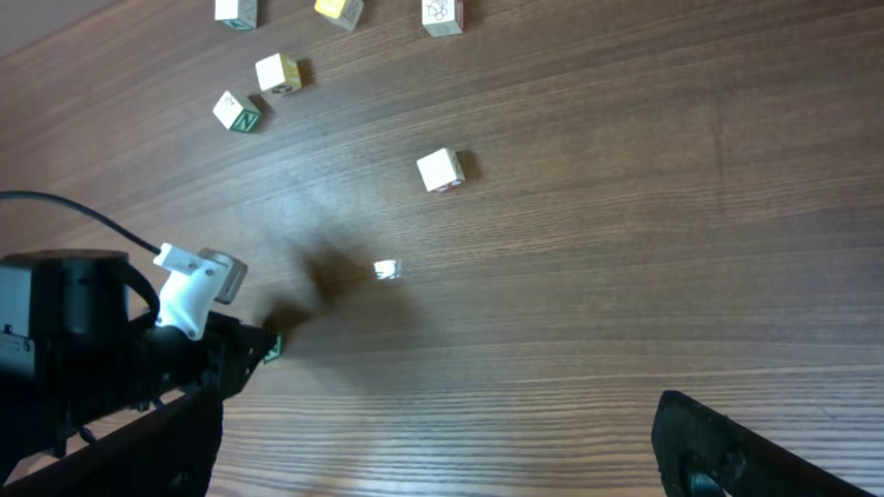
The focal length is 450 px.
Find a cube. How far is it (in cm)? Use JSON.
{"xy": [439, 166], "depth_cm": 40.4}
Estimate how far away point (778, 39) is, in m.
0.341
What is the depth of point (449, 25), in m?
0.403
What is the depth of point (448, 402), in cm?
44.6
